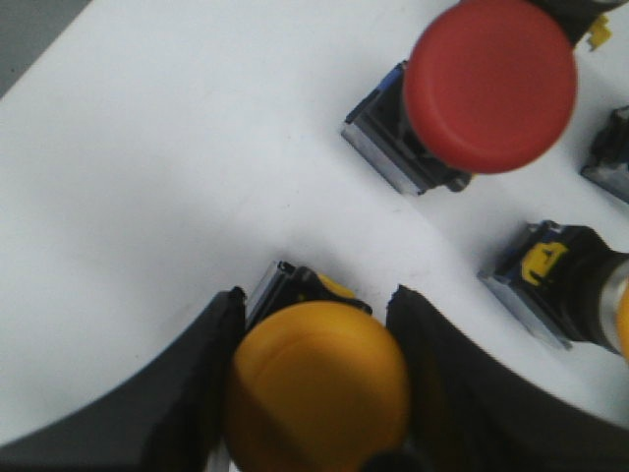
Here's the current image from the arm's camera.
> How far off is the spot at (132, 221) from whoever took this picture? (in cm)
17 cm
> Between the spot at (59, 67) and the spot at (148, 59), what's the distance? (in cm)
3 cm
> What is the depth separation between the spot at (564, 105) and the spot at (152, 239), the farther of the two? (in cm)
6 cm
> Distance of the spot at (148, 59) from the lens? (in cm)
17 cm
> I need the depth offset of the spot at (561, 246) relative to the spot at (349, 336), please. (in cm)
5 cm
